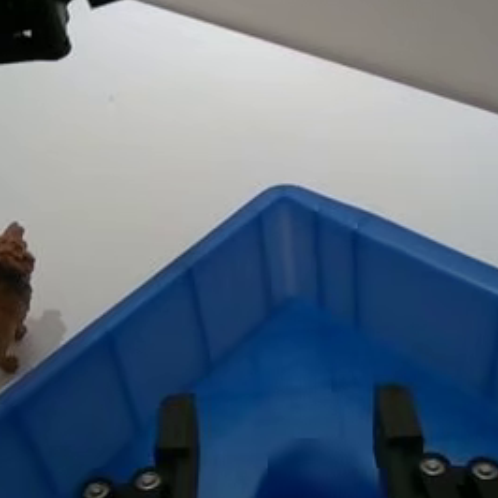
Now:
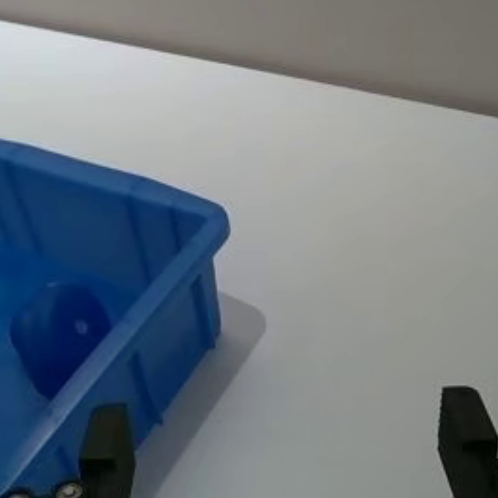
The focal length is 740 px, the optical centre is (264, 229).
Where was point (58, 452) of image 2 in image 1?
out of view
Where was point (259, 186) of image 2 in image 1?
out of view
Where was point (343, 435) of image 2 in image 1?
out of view
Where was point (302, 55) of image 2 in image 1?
out of view
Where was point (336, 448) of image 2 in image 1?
out of view
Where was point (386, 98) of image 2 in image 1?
out of view
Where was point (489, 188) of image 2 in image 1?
out of view
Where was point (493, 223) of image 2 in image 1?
out of view
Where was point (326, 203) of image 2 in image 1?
out of view
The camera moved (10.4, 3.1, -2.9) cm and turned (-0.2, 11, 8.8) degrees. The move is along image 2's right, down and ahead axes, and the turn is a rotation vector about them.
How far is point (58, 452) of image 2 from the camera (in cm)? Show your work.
In image 1: out of view, so can't triangulate
Estimated depth ≈ 25.5 cm
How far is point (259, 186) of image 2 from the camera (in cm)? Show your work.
In image 1: out of view, so can't triangulate
Estimated depth ≈ 44.5 cm
